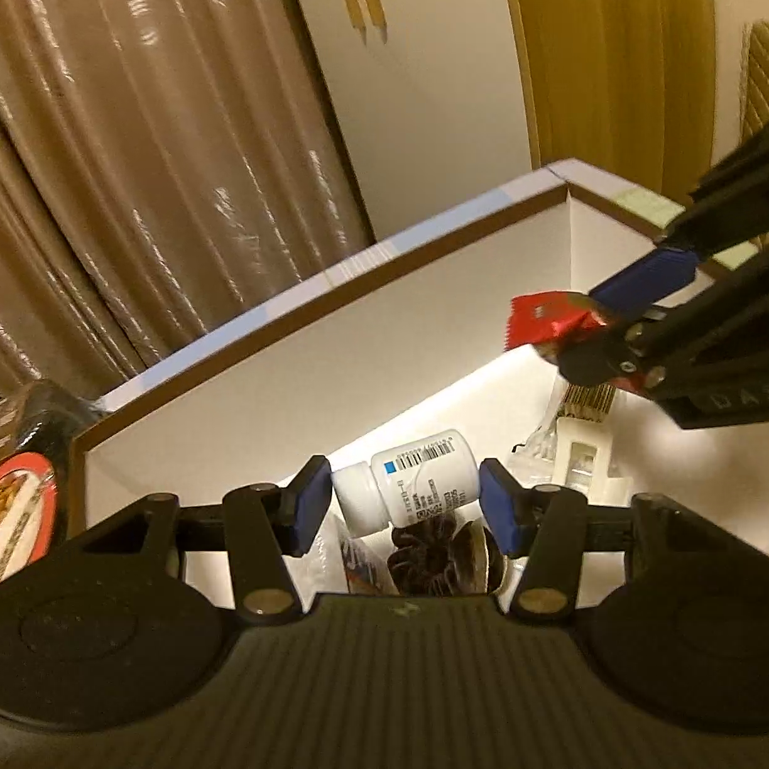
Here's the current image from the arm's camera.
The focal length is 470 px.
The depth of the white bottle located at column 424, row 478 is 15 cm.
At full length, the white bottle located at column 424, row 478 measures close to 5 cm.
